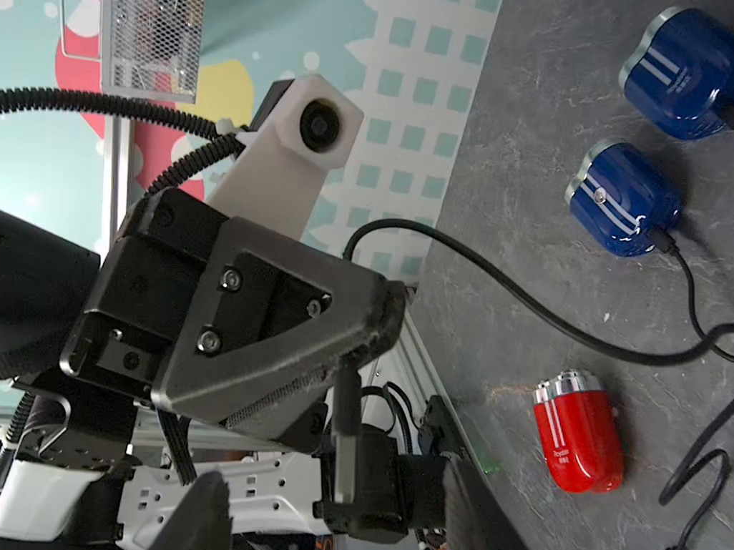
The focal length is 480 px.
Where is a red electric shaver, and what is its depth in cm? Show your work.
Position in the image: (577, 442)
Edge pixels: (540, 441), (616, 425)
Size in pixels = √((616 - 540)² + (441 - 425)²) = 78 px
Physical size ≈ 4.9 cm
Distance from the camera = focal length × physical size / size in pixels = 480 × 4.9 / 78 = 30.2 cm
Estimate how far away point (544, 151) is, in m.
0.434
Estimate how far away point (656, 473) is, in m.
0.290
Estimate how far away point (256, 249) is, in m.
0.169
